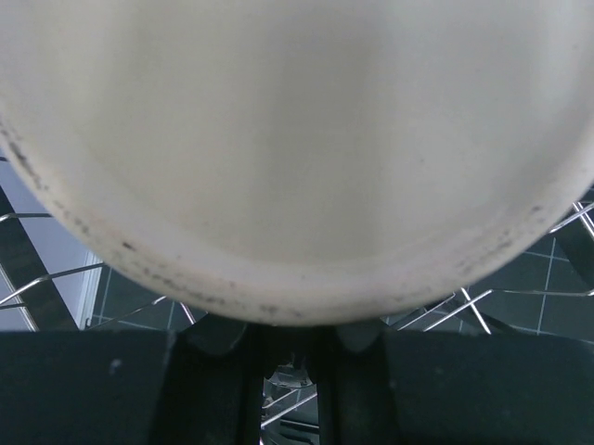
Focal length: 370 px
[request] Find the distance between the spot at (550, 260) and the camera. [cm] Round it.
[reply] about 52 cm
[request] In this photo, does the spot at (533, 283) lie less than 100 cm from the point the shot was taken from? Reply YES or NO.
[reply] YES
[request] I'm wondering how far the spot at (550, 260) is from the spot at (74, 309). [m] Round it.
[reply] about 0.70 m
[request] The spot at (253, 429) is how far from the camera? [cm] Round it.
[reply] about 6 cm
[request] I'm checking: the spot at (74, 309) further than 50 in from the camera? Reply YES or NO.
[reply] NO
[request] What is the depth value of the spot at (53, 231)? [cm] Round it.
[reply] about 49 cm
